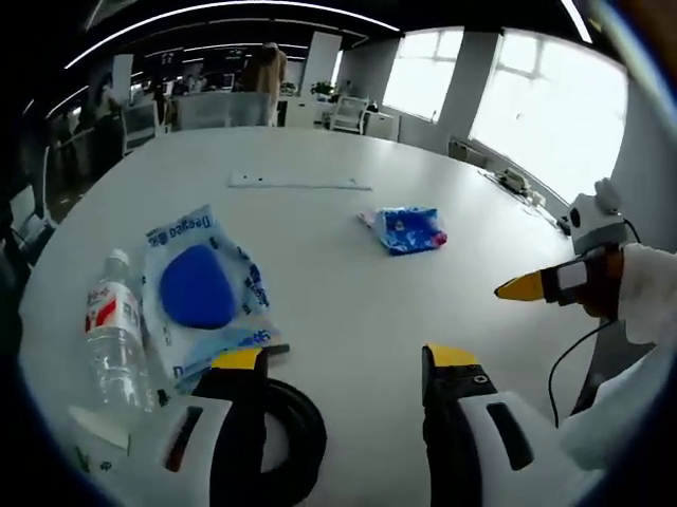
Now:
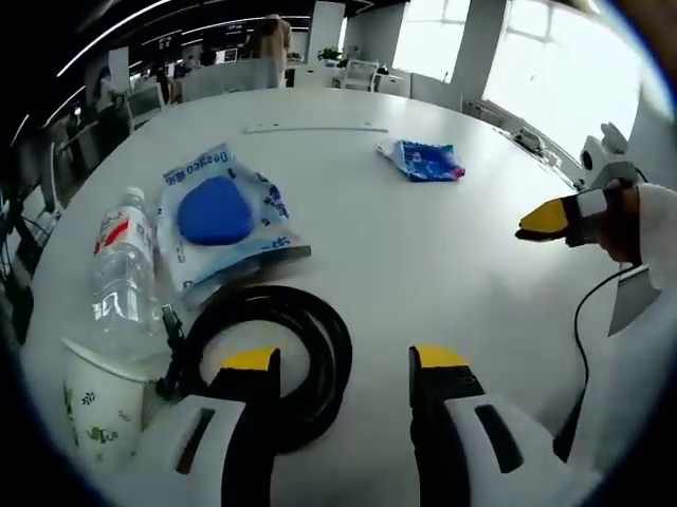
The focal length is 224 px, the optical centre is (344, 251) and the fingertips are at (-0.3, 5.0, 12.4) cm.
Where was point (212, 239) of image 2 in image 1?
[195, 322]
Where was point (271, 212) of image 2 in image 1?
[251, 299]
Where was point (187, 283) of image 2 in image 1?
[177, 369]
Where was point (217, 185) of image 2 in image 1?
[199, 255]
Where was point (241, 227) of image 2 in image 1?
[223, 311]
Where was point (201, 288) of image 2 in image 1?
[191, 380]
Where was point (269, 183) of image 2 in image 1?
[249, 261]
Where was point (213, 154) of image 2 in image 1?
[195, 218]
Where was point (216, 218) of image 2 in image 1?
[198, 298]
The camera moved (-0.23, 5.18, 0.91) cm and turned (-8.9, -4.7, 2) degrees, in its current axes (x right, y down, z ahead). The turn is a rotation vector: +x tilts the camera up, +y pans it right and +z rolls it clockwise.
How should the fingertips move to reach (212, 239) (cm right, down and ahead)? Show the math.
Match in image 1: (195, 322)
Lens distortion: too large to triangulate
Depth by eye ≈ 16.8 cm
Right of the camera ≈ -11.4 cm
Down from the camera ≈ -1.0 cm
Offset = (right, down, depth) - fingertips = (-11.4, -1.0, 16.8) - (-0.3, 5.0, 12.4) = (-11.1, -6.0, 4.4) cm
If I closed now, would that point be between the fingertips? no
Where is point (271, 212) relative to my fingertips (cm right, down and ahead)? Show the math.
Match in image 1: (251, 299)
Lens distortion: too large to triangulate
Depth by eye ≈ 19.6 cm
Right of the camera ≈ -6.8 cm
Down from the camera ≈ -3.5 cm
Offset = (right, down, depth) - fingertips = (-6.8, -3.5, 19.6) - (-0.3, 5.0, 12.4) = (-6.5, -8.5, 7.2) cm
If I closed now, would that point be between the fingertips? no
